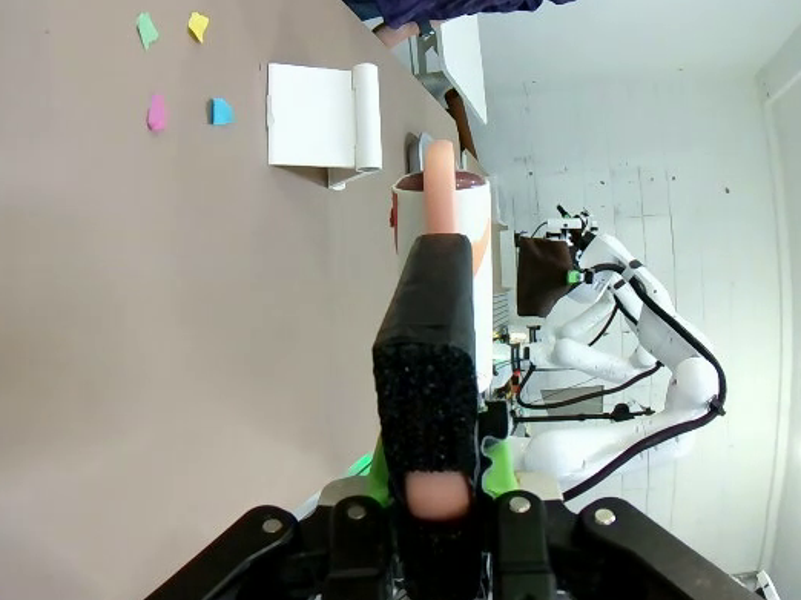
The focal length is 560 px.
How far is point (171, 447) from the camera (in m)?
0.357
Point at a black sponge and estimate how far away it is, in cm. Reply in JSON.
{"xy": [425, 338], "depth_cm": 9.3}
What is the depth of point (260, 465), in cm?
46.0
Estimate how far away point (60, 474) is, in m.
0.262
